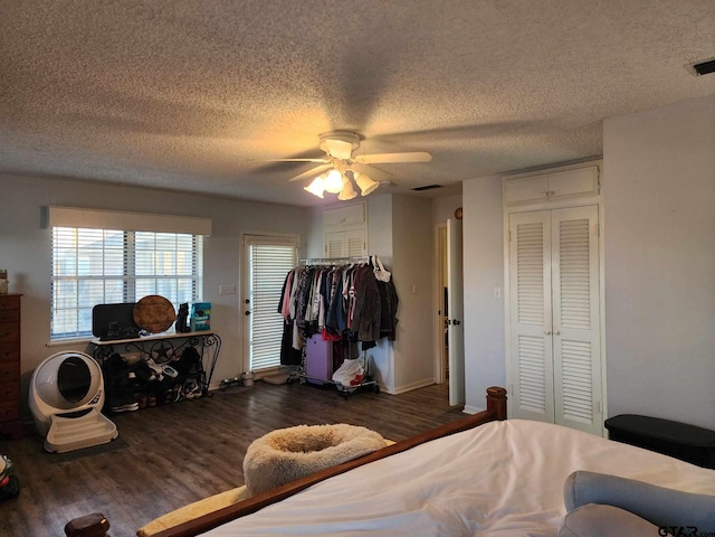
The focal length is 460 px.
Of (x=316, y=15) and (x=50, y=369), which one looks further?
(x=50, y=369)

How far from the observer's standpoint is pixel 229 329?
18.9 ft

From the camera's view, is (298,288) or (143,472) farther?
(298,288)

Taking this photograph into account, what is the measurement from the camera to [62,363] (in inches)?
161

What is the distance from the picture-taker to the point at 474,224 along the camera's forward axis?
455cm

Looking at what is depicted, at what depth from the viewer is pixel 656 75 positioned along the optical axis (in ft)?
7.29

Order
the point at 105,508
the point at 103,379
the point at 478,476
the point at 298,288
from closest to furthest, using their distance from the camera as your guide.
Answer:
1. the point at 478,476
2. the point at 105,508
3. the point at 103,379
4. the point at 298,288

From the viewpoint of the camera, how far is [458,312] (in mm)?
4855

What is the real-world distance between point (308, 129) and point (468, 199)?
219 centimetres

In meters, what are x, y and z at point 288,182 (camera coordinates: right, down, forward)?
(-0.70, -0.87, 4.66)

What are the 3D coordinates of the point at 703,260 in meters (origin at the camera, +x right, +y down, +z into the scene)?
(1.88, -0.05, 2.47)

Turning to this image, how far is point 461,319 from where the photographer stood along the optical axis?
4.85m

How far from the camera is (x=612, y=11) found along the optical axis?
1672 millimetres

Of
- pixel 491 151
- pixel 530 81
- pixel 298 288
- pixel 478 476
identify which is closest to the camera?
pixel 478 476

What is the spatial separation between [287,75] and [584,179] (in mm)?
2693

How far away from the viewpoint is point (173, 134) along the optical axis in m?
3.06

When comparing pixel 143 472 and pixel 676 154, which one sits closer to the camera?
pixel 676 154

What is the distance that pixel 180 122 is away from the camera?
2.81 meters

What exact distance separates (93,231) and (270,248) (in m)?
2.16

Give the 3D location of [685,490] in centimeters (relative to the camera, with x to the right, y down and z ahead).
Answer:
(106, 72, 148)

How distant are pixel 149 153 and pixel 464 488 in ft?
10.7

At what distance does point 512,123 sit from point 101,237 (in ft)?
13.8

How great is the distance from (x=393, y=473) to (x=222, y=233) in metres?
4.62
